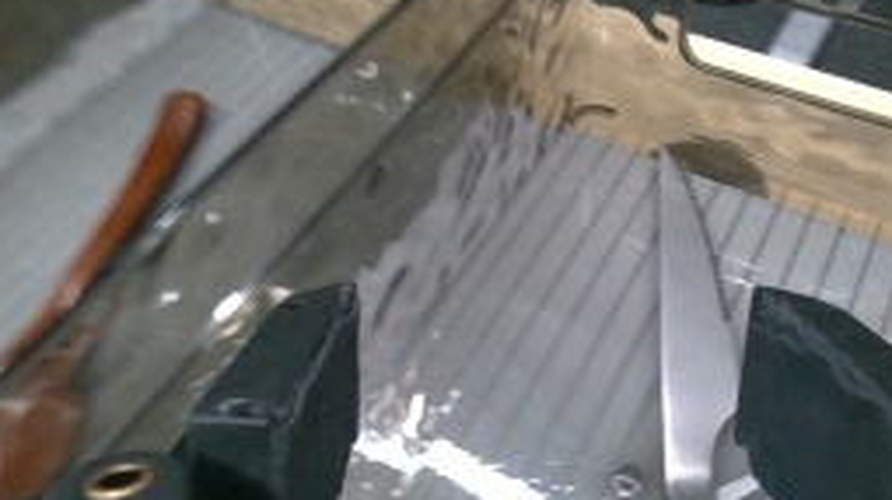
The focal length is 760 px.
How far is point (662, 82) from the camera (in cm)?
25.4
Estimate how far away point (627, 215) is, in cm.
24.9
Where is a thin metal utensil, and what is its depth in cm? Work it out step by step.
Position in the image: (701, 354)
Endpoints: (662, 425), (721, 424)
Span in the image = √((721 − 662)² + (425 − 424)²) = 59 px
True span ≈ 1.6 cm
Distance = focal length × true span ÷ span in the image = 760 × 1.6 ÷ 59 = 20.6 cm
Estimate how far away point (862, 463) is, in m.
0.077
